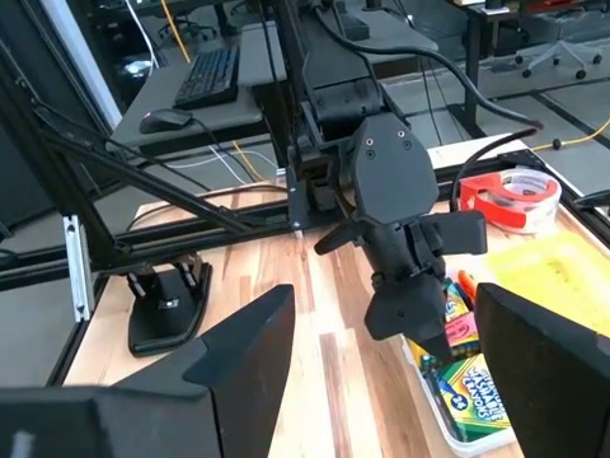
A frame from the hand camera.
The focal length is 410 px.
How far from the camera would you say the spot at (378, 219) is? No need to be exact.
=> 28 cm
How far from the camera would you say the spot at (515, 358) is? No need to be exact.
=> 8 cm
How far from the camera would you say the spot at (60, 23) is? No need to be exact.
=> 295 cm
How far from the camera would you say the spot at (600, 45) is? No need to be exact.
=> 317 cm
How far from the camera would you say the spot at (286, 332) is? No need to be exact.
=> 9 cm
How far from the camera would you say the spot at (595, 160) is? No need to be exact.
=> 204 cm
